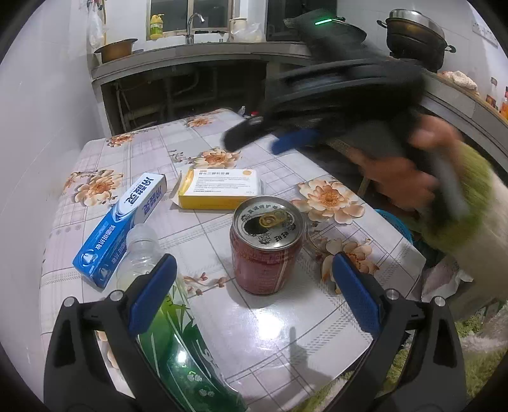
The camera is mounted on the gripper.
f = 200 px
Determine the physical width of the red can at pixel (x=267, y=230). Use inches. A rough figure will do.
2 inches

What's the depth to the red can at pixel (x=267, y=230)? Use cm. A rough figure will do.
16 centimetres

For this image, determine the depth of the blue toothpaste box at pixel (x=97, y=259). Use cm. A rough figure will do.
17 centimetres

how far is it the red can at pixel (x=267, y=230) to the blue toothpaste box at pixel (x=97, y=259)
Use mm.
202 millimetres

